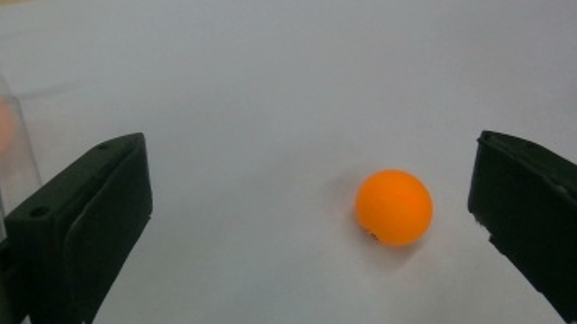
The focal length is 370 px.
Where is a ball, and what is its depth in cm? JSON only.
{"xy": [393, 207], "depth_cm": 18.1}
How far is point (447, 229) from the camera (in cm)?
21.6
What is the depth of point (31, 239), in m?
0.060
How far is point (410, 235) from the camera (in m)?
0.184
